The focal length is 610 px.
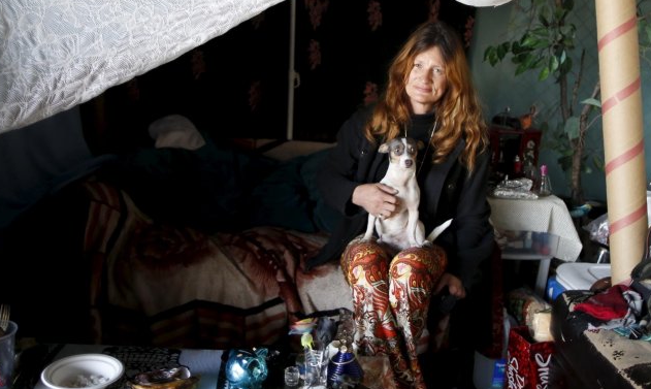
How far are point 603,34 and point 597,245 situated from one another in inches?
45.0

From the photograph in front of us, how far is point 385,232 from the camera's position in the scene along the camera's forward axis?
2.12 m

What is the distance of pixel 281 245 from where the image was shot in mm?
2468

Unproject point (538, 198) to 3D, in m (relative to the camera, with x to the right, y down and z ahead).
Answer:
(0.89, 0.02, 2.57)

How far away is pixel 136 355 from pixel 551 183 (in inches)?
102

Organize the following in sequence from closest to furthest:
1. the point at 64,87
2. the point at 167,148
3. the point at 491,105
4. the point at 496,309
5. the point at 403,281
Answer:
1. the point at 64,87
2. the point at 403,281
3. the point at 496,309
4. the point at 167,148
5. the point at 491,105

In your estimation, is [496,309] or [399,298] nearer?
[399,298]

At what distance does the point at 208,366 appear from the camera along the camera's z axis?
170 cm

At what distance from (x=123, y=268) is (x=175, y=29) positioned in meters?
1.06

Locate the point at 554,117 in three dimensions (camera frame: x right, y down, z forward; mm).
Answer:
(1262, -427, 3378)

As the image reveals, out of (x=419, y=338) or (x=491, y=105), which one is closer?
(x=419, y=338)

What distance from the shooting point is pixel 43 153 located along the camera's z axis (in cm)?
268

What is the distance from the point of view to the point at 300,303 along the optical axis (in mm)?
2289

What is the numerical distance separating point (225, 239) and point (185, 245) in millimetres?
172

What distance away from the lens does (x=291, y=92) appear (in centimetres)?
344

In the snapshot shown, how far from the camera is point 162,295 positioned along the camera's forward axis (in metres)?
2.28

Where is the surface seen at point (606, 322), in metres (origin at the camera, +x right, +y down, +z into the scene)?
(0.84, 0.38, 1.83)

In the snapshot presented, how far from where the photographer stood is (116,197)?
2426mm

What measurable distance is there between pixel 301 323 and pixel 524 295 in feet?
3.19

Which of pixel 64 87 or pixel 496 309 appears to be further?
pixel 496 309

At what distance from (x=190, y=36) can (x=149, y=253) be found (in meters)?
1.02

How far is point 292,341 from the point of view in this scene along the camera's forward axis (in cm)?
229

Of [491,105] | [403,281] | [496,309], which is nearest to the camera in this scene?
[403,281]
